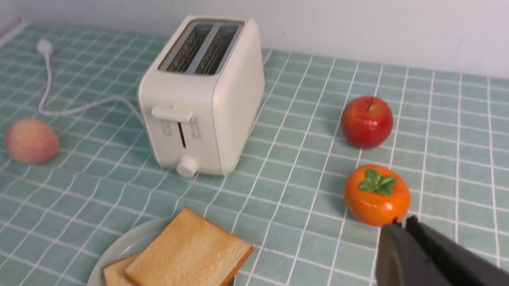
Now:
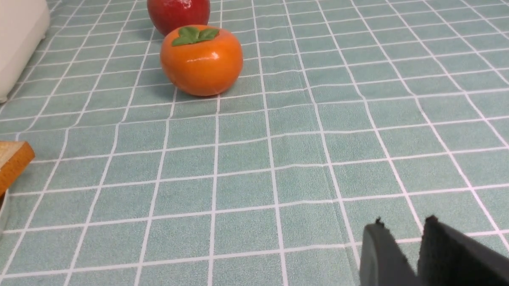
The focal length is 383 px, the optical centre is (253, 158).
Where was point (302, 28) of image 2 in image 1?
[468, 166]
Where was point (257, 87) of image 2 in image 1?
hidden
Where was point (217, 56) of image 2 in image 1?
[389, 207]
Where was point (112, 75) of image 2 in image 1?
[302, 170]
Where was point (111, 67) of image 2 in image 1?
[301, 161]
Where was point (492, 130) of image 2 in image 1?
out of view
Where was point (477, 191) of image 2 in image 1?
out of view
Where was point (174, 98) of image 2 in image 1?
[345, 215]
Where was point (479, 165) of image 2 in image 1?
out of view
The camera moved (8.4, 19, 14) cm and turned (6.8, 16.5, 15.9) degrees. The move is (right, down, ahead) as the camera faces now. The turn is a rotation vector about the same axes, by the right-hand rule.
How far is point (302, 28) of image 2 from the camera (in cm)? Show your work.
Match in image 1: (468, 166)
Lens distortion: small
Corrected for the turn = (468, 166) rotated by (-6.8, -16.5, -15.9) degrees = (342, 169)
Parallax in y = 169 − 28 = 141 px
Pixels from centre = 169 − 158 = 11 px
Depth = (focal length × move down − pixels from centre × move ahead) ÷ parallax = (383 × 19 − 11 × 14) ÷ 141 = (7277 − 154) ÷ 141 = 7123 ÷ 141 = 50.5 cm
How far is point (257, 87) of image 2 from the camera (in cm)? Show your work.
Match in image 1: hidden, so can't triangulate
Estimated depth ≈ 40.7 cm
